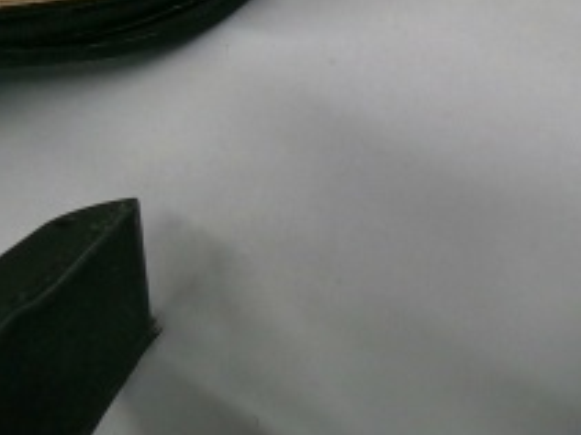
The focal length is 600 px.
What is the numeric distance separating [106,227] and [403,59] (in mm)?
73

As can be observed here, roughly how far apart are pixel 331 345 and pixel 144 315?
0.108 ft

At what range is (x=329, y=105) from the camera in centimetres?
12.0

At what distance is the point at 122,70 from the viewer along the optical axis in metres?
0.129

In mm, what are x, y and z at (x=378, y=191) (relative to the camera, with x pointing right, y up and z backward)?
(17, 5, -112)

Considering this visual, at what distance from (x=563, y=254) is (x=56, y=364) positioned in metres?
0.082

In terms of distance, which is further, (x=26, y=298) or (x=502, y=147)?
(x=502, y=147)

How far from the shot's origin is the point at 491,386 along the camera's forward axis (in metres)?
0.097

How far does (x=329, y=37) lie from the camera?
12.7 centimetres

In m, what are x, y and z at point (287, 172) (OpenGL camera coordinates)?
(0.000, 0.009, -0.116)

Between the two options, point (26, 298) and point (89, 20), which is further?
point (89, 20)

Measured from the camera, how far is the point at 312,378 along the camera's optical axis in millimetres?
102

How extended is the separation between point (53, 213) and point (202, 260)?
0.099ft

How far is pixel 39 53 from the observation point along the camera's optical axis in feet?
0.384

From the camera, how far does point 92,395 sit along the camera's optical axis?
0.076 m

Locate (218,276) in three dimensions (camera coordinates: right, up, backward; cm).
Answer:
(-1.2, -1.0, -11.1)

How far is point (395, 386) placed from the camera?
10.0 centimetres

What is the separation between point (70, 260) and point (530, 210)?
78mm

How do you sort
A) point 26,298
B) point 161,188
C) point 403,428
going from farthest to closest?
point 161,188, point 403,428, point 26,298

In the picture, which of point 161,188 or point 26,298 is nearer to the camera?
point 26,298

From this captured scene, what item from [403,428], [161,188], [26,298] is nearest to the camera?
[26,298]

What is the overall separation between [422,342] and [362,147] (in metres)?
0.039

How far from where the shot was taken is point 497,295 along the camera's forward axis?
10.2 centimetres
